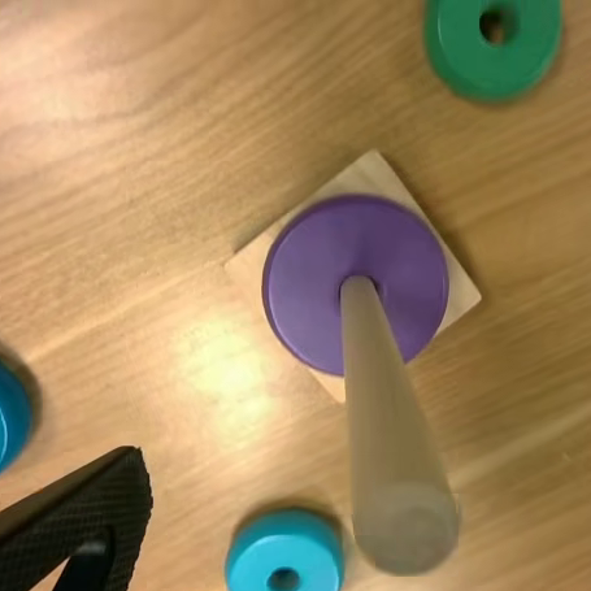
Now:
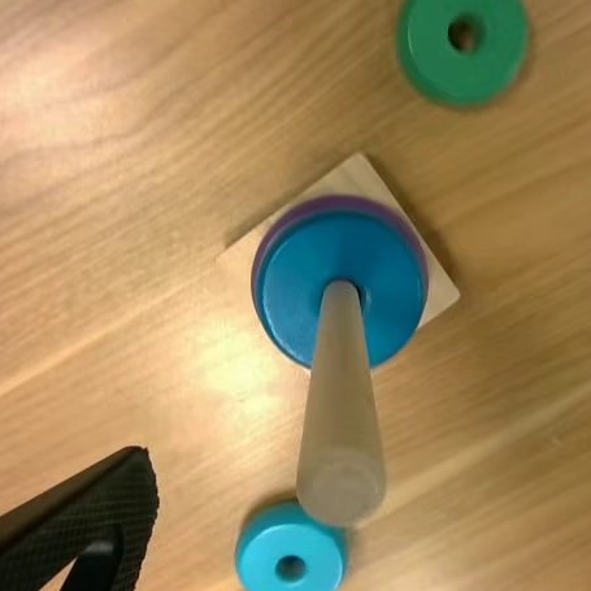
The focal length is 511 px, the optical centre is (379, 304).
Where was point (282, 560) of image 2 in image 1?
[275, 572]
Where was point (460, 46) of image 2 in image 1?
[490, 37]
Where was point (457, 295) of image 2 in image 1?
[478, 298]
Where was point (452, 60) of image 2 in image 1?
[482, 51]
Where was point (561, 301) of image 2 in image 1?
[579, 311]
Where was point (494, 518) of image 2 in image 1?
[498, 535]
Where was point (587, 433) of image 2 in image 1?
out of view
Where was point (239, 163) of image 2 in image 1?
[251, 149]
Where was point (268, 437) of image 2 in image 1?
[266, 441]
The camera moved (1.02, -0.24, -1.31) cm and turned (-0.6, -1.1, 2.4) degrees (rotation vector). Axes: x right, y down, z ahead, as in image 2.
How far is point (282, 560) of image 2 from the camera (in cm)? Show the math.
Same point in image 1: (275, 572)
Lens distortion: small
Corrected for the turn = (275, 572) rotated by (0.6, 1.1, -2.4) degrees = (297, 568)
Shift in x = 297 - 282 = 15 px
Pixels from centre = 297 - 379 = -82 px
Depth = (focal length * move right - pixels from centre * move ahead) / shift = (511 * 1.02 - (-82) * (-1.31)) / 15 = (521.22 - 107.42) / 15 = 413.8 / 15 = 27.6 cm
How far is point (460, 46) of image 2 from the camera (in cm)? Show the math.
Same point in image 1: (490, 37)
Lens distortion: small
Corrected for the turn = (490, 37) rotated by (0.6, 1.1, -2.4) degrees = (489, 24)
Shift in x = 489 - 460 = 29 px
Pixels from centre = 489 - 379 = 110 px
Depth = (focal length * move right - pixels from centre * move ahead) / shift = (511 * 1.02 - 110 * (-1.31)) / 29 = (521.22 - (-144.1)) / 29 = 665.32 / 29 = 22.9 cm
